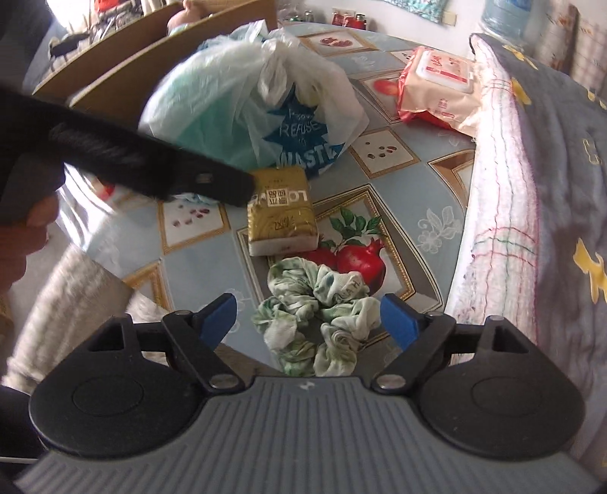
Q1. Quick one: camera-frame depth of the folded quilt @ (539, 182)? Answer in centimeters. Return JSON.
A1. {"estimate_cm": 21}

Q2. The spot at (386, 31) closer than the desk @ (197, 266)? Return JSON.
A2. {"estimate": false}

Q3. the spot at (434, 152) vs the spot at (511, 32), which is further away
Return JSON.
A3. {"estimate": "spot at (511, 32)"}

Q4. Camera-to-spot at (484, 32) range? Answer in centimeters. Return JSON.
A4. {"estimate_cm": 102}

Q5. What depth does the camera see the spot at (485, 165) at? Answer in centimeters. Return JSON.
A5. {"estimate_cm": 25}

